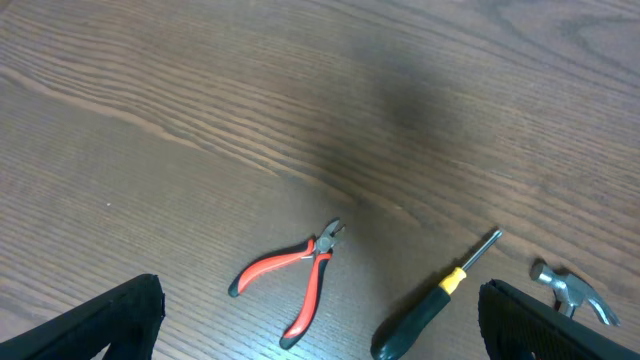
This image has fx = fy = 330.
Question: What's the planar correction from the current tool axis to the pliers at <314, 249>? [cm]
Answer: left: 0.6 cm / down: 10.4 cm

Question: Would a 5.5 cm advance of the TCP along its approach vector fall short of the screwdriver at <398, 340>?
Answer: yep

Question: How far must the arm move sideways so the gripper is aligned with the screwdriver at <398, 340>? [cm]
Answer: right: 6.0 cm

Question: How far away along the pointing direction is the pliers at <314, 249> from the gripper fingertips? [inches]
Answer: 6.1 in

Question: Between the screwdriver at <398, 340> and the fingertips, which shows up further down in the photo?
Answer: the screwdriver at <398, 340>

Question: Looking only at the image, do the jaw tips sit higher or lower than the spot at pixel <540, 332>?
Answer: higher

